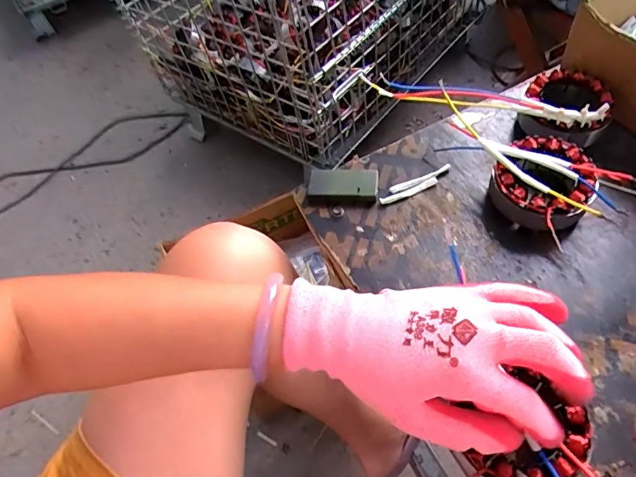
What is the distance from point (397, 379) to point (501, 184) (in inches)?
8.47

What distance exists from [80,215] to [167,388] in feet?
3.537

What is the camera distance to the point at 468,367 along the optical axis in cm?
23.4

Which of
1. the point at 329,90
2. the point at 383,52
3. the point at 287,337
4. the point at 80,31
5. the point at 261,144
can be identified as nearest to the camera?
the point at 287,337

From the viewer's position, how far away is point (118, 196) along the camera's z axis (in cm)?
133.6

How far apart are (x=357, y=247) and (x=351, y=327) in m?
0.153

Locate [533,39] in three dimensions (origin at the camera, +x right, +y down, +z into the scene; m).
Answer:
(0.484, -0.447, 0.977)

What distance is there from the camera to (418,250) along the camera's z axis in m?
0.400

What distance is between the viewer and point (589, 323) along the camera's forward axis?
1.118 feet

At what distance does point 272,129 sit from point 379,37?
1.098ft

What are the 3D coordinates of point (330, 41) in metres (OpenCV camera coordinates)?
(0.027, -0.394, 0.906)

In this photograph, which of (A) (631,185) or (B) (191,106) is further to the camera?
(B) (191,106)

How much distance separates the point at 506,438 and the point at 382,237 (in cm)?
20.6

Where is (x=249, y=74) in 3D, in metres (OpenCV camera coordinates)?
(-0.153, -0.374, 1.049)

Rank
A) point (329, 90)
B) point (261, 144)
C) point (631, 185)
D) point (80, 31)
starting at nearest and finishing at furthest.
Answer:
point (631, 185) < point (329, 90) < point (261, 144) < point (80, 31)

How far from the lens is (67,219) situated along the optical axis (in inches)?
50.82

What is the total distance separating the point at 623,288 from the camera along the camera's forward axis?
1.162 ft

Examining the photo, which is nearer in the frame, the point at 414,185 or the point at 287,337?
the point at 287,337

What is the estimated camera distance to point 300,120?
3.387ft

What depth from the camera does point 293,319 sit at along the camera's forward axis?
10.50 inches

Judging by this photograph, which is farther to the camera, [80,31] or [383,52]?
[80,31]

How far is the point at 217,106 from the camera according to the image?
1229 mm

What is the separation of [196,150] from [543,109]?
110.0 cm
